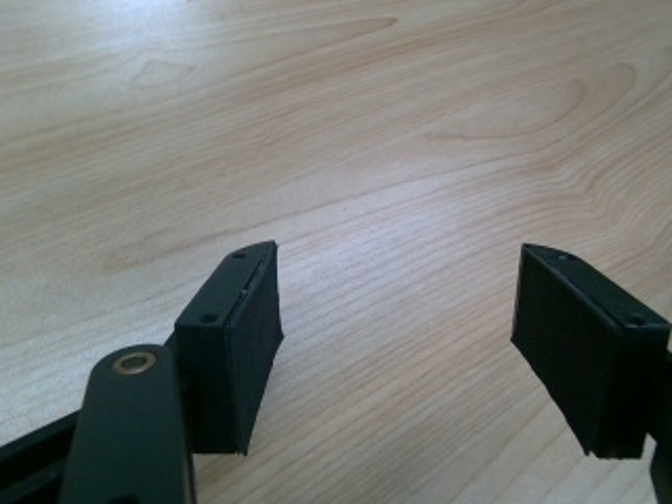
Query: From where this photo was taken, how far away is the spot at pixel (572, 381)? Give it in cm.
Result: 7.8 centimetres.
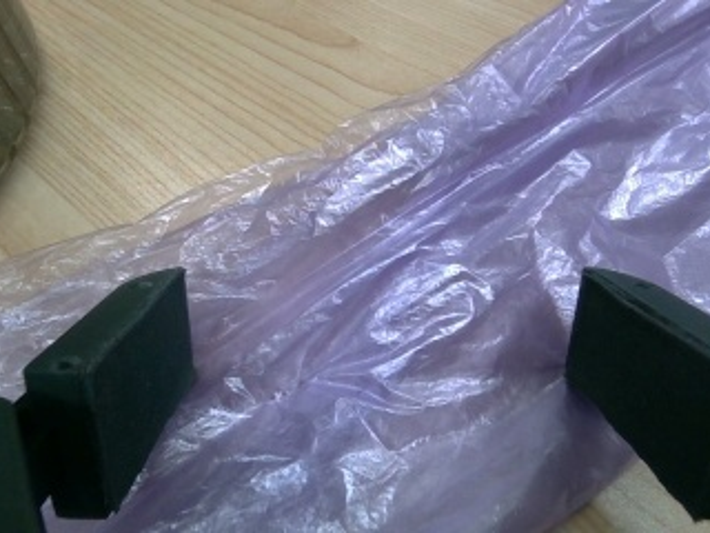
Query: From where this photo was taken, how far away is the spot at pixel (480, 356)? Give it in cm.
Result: 10.3 centimetres.
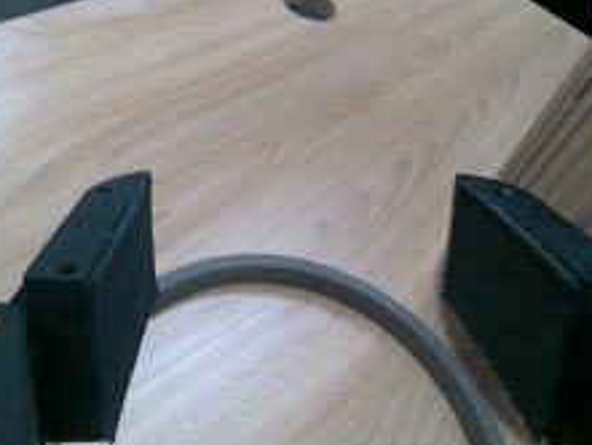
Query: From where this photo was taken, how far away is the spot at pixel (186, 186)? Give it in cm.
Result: 33.6 centimetres.
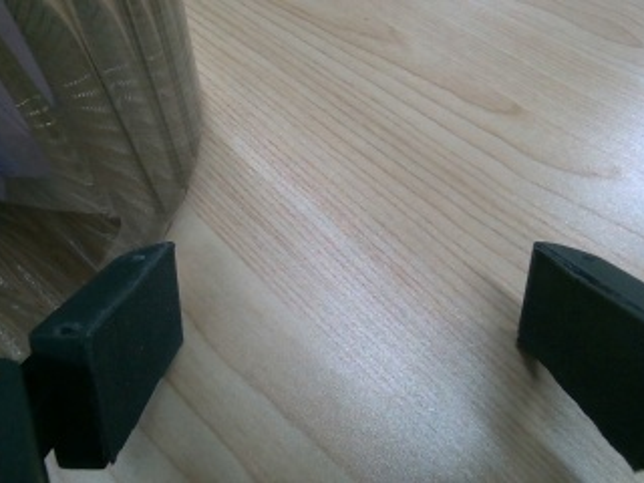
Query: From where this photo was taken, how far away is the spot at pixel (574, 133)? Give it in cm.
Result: 13.1 centimetres.
